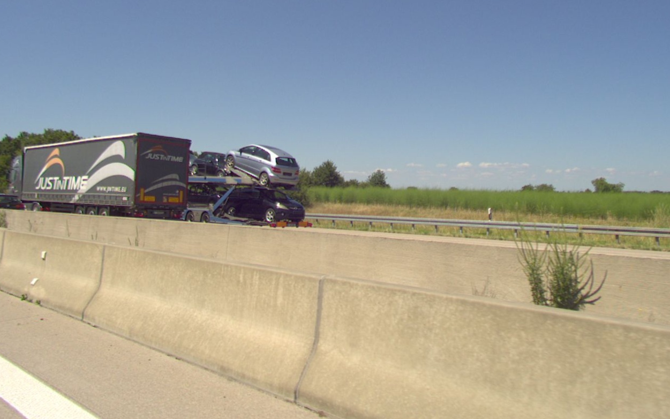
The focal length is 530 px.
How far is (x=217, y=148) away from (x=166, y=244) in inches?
551

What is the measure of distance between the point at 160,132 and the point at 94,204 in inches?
251

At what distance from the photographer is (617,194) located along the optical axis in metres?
39.9

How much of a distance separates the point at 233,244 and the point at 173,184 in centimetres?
1434

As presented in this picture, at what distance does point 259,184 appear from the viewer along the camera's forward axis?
2410 centimetres

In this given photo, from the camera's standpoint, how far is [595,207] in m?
29.9

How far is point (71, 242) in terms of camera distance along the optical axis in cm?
1172

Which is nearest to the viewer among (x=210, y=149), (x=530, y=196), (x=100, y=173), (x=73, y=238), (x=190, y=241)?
(x=190, y=241)

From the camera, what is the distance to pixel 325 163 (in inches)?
933

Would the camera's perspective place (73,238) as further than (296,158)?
No

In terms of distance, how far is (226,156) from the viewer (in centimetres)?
2297

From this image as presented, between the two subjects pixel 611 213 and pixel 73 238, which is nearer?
pixel 73 238

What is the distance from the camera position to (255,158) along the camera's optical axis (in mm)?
24693

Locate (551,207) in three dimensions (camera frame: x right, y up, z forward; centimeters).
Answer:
(1291, 17, 3171)

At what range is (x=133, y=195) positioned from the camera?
2282 centimetres

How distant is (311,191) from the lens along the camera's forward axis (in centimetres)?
2314

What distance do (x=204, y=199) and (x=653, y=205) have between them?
22.9 m

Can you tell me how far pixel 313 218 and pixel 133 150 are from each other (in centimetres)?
820

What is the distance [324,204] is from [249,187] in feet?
12.6

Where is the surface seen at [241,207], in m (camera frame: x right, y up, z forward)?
(-4.37, 0.13, 24.89)

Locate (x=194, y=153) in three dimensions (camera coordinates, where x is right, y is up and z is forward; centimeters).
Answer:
(-587, 227, 2221)

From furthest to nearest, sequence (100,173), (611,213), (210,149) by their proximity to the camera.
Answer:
(611,213), (100,173), (210,149)

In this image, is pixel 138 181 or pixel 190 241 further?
pixel 138 181
